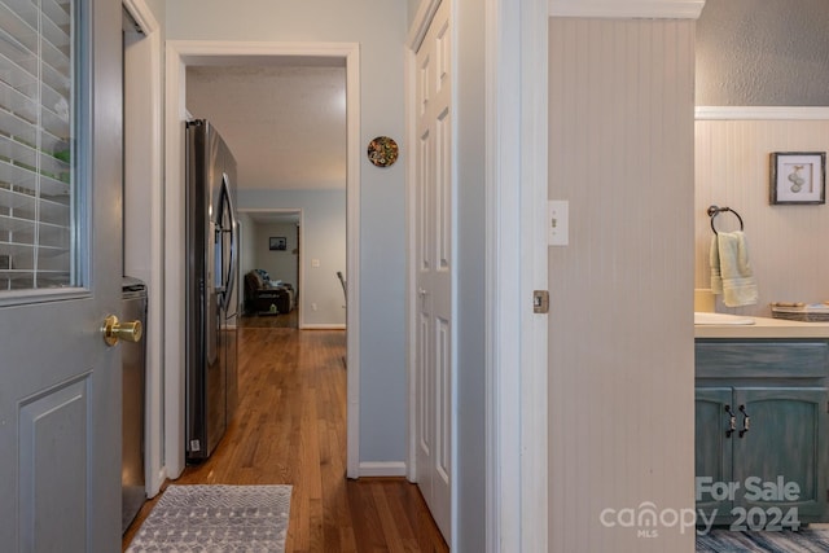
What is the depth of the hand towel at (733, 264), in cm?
218.0
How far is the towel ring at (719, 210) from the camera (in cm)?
225.8
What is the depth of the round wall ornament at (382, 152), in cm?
246.9
